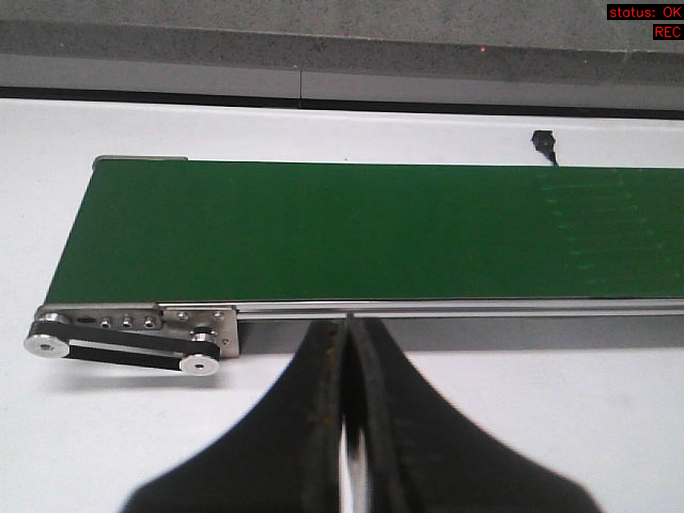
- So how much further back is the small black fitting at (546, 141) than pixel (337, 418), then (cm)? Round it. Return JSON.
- {"estimate_cm": 53}
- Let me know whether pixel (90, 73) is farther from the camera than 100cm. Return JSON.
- {"estimate": false}
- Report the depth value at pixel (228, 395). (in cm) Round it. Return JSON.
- {"estimate_cm": 39}
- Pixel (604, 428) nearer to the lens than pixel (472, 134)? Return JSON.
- {"estimate": true}
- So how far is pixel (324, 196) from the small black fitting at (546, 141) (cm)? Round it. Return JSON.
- {"estimate_cm": 31}
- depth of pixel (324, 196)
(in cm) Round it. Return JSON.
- {"estimate_cm": 44}
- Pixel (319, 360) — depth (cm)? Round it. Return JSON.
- {"estimate_cm": 10}
